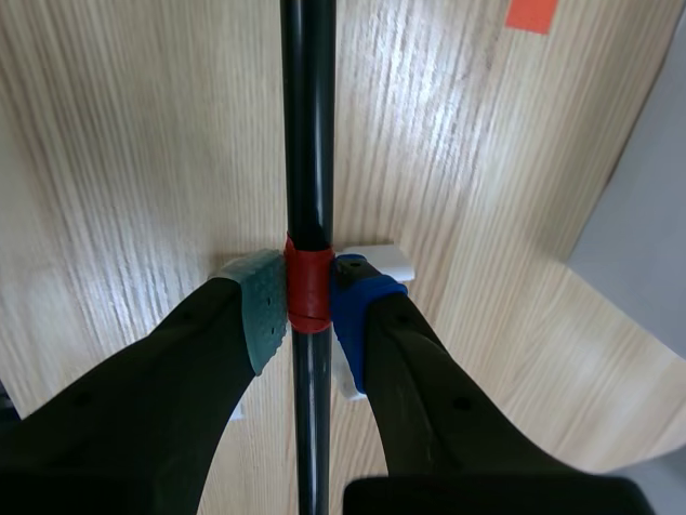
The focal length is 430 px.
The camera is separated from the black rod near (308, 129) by 9.4 centimetres.
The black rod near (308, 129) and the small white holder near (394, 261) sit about 9.5 centimetres from each other.
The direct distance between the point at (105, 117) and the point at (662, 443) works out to 60.2 centimetres.
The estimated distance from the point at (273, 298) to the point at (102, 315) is 10.6 centimetres.
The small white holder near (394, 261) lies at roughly 18.0 centimetres from the camera.
